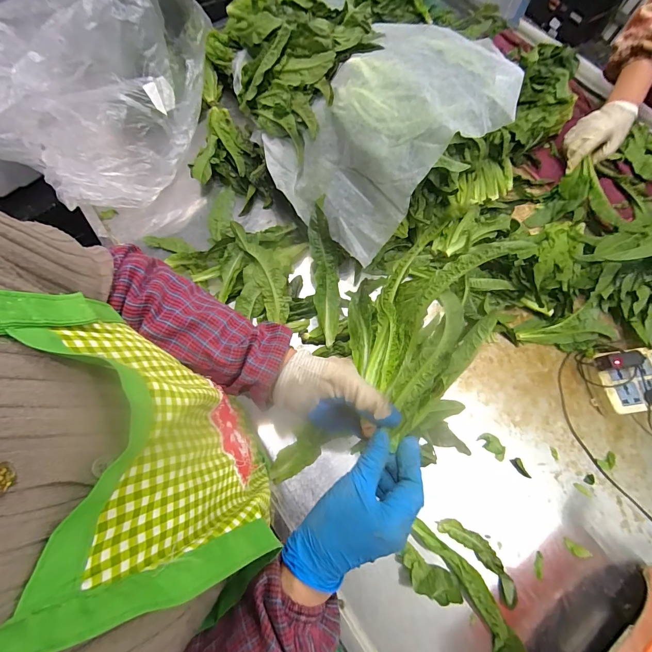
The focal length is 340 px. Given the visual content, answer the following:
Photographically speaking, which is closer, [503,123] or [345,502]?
[345,502]

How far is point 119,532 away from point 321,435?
0.339 meters

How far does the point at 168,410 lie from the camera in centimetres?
21.0

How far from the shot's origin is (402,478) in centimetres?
30.3

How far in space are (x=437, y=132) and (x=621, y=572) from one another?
2.196ft

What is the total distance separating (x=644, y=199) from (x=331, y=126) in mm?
648

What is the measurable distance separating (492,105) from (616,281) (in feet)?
1.205

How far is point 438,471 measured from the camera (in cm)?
51.7

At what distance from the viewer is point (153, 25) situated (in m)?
0.545

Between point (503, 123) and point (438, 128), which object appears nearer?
point (438, 128)

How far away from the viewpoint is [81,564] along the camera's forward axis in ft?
0.530

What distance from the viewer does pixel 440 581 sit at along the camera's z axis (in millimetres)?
458

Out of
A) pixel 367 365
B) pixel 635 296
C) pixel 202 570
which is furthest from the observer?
pixel 635 296

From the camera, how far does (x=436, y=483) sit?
513mm

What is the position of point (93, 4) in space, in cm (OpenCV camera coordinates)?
(-35.6, -49.1, 51.3)

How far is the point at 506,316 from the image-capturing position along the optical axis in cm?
60.2

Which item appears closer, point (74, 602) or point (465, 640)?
point (74, 602)

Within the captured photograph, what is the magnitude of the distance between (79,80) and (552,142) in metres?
0.934

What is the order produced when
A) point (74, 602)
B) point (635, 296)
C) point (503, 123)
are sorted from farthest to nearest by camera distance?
point (635, 296)
point (503, 123)
point (74, 602)

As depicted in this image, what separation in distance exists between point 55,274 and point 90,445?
147 millimetres

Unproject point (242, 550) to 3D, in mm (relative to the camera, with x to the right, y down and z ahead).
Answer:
(-56, 149, 223)

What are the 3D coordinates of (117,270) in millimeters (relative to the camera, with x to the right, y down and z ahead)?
(-203, -54, 327)

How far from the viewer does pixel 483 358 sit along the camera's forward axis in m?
0.581
